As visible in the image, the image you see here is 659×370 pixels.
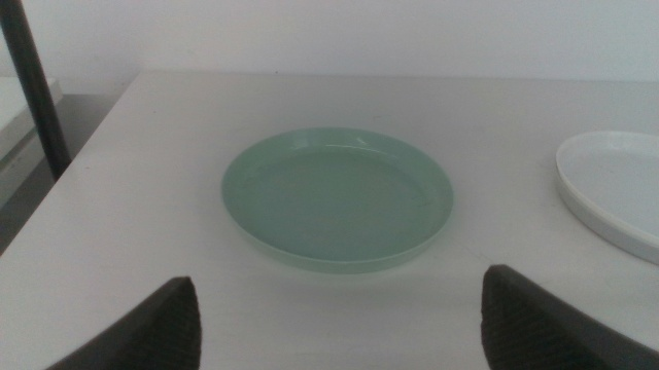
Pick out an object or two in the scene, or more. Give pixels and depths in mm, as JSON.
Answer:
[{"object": "green bowl", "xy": [339, 198], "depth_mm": 380}, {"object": "white bowl", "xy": [617, 190], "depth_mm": 404}]

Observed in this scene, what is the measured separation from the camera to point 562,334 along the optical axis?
0.270 ft

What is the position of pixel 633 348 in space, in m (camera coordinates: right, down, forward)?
(0.049, 0.027, 0.077)

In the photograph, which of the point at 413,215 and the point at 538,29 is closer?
the point at 413,215

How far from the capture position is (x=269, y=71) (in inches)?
23.94

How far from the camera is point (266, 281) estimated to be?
305 mm

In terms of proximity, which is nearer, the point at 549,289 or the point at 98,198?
the point at 549,289

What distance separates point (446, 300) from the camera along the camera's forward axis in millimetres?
296

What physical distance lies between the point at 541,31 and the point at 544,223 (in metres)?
0.326

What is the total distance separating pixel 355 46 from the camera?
591 mm

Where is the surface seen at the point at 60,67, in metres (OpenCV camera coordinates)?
(-0.352, -0.155, 0.601)

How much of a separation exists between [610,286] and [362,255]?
16.5 cm

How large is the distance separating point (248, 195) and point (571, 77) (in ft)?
1.570

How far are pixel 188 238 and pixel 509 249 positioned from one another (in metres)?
0.232

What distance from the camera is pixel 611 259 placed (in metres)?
0.333

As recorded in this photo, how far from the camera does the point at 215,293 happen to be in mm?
295

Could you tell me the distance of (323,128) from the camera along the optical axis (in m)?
0.444

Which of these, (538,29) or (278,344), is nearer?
(278,344)
